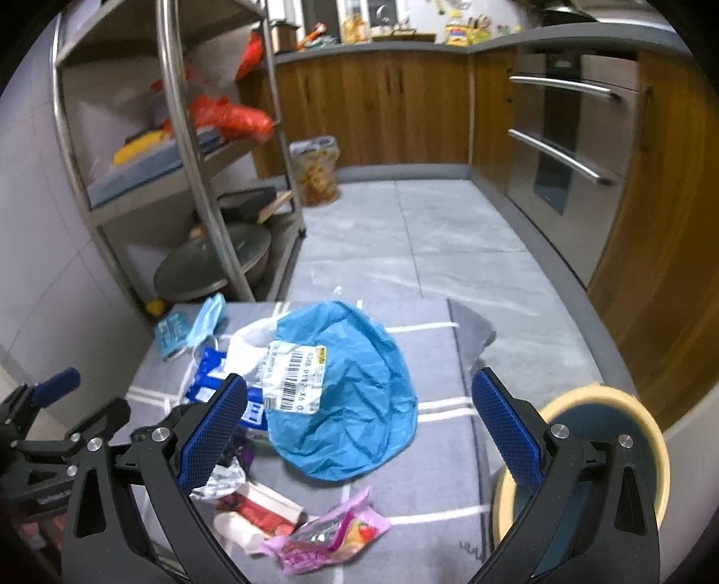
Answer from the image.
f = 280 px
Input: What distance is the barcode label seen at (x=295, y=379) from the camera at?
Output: I'd say 0.253 meters.
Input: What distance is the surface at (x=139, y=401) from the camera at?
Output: I'd say 0.300 meters.
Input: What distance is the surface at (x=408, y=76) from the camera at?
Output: I'd say 1.028 meters.
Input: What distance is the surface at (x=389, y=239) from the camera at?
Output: I'd say 0.983 meters.
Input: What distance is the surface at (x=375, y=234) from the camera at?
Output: I'd say 1.017 meters.
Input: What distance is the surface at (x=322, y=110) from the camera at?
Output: I'd say 1.170 meters.
